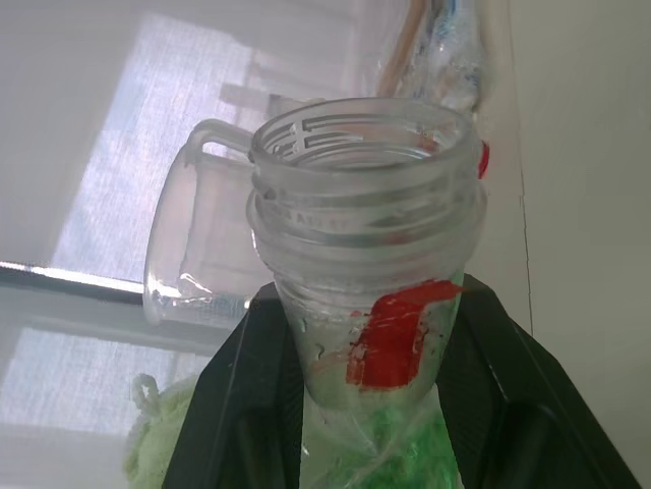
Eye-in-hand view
closer to camera: pixel x=387, y=273 or pixel x=106, y=414?
Answer: Pixel x=387, y=273.
Based on this photo, what's the distance between pixel x=124, y=71 and pixel x=523, y=254 (cm)?
Answer: 78.6 centimetres.
What's the range from the camera to pixel x=411, y=246 (cm)?
Answer: 6.2 centimetres.
How far away from the viewer does pixel x=198, y=220 sit (cm)?
Answer: 36.3 centimetres.
Could you check if pixel x=523, y=254 is closer to the camera than 10 centimetres? Return a boolean.
Answer: False
